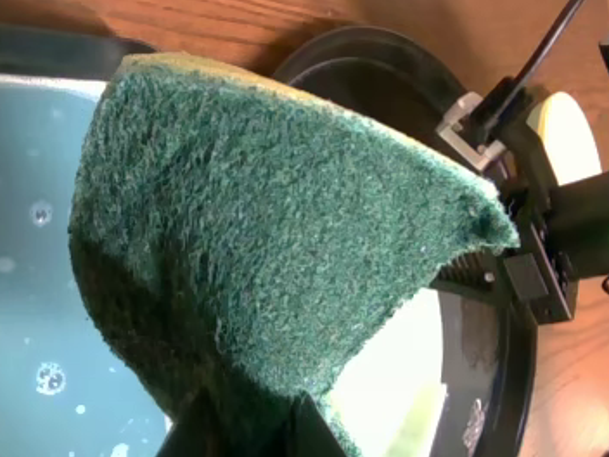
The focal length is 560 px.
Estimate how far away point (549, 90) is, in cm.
64.4
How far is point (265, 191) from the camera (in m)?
0.085
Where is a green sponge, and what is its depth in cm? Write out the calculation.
Position in the image: (269, 217)
Opposite edges: (100, 329), (362, 118)
Size in pixels = sqrt((362 - 100)**2 + (329 - 118)**2) = 336 px
Physical size ~ 5.4 cm
Depth = focal length * physical size / size in pixels = 560 * 5.4 / 336 = 9.0 cm
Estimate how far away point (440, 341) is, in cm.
41.9
